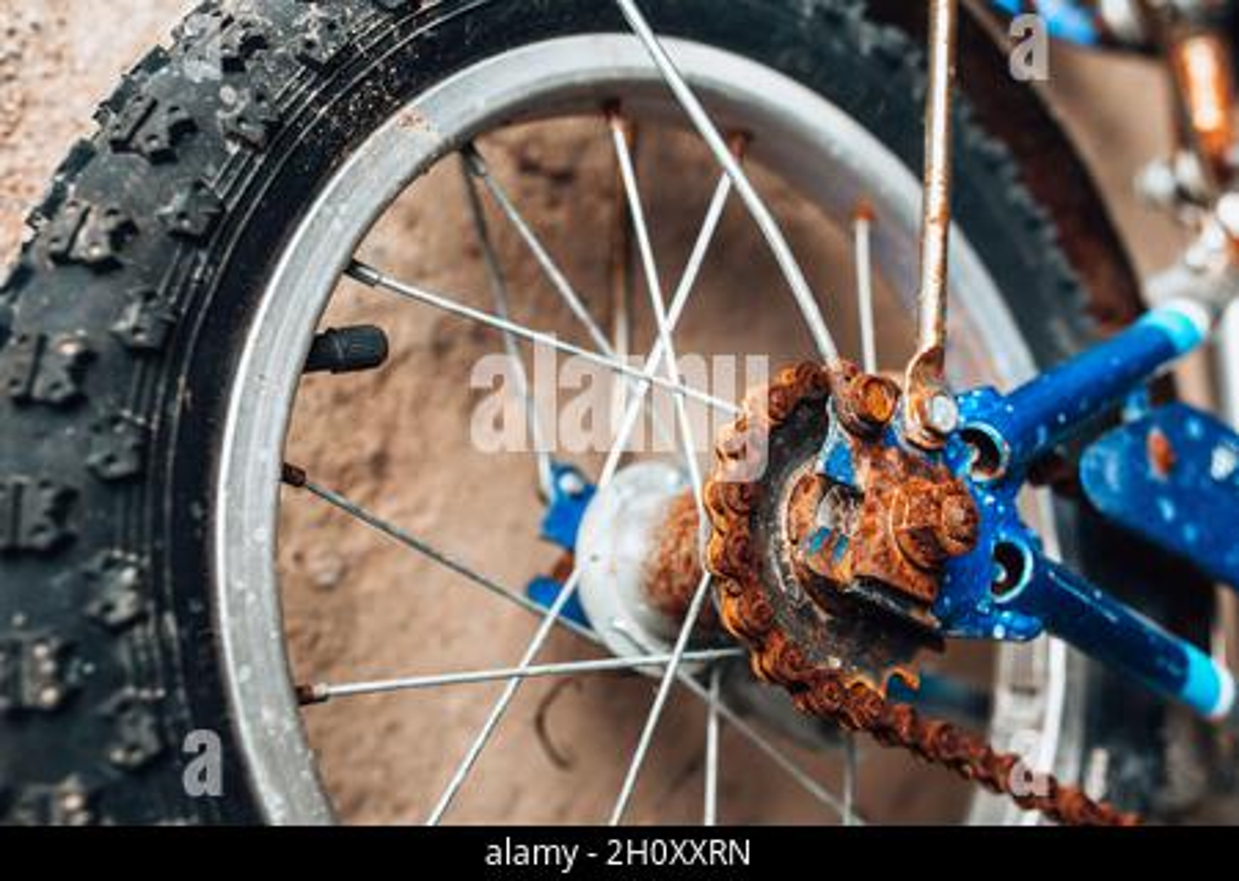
How far is it from the black valve cap at pixel <348, 351> over to the rusty bicycle chain at pixel <843, 684> (centimetres)? Just the number.
Answer:
12.8
How far is it from the rusty bolt at pixel <934, 521> over to the blue frame tube at pixel <1091, 384> (centimetres)? Just the number.
Answer:
8.5
Give your best guess for how wide the rusty bicycle chain at pixel <843, 684> is. Give it in centimetres. Just the number.
Answer:
0.7
How much jaw opening does the blue frame tube at pixel <1091, 384> require (centimetres)? Just the number.
Answer:
1.5
